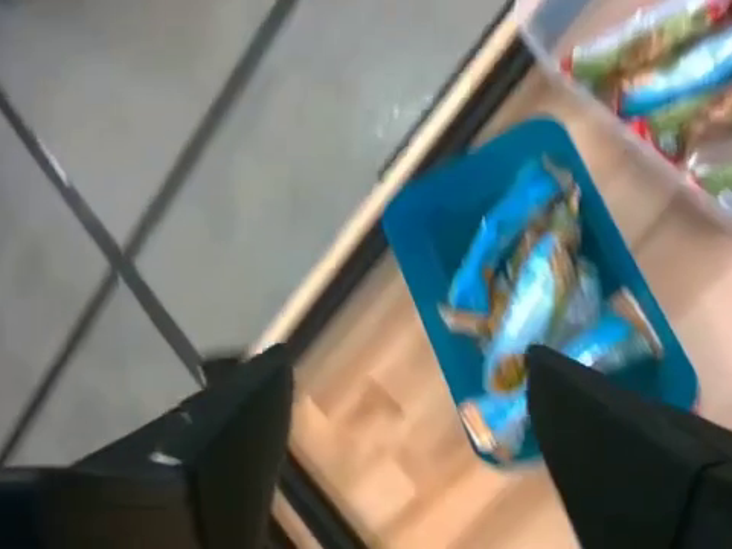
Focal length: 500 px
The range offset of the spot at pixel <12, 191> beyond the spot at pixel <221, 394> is 1964 millimetres.
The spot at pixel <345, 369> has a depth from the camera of 403 millimetres.
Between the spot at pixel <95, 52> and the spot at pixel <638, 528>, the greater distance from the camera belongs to the spot at pixel <95, 52>.
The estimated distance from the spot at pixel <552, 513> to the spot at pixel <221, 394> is 326 millimetres.
